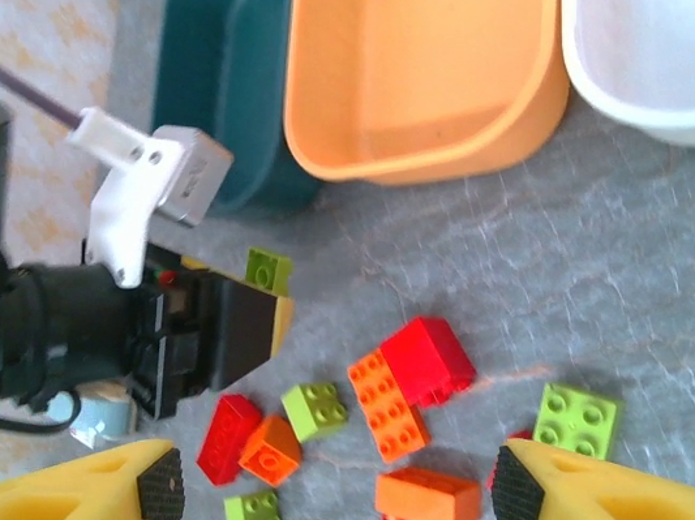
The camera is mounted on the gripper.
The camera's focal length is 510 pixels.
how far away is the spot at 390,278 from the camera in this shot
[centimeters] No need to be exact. approximately 33 cm
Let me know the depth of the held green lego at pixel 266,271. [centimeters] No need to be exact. approximately 30 cm
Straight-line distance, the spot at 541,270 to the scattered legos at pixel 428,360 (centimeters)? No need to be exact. approximately 8 cm
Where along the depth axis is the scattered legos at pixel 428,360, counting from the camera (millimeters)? approximately 271 mm
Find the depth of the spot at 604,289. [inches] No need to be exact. approximately 10 in
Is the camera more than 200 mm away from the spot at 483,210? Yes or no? yes
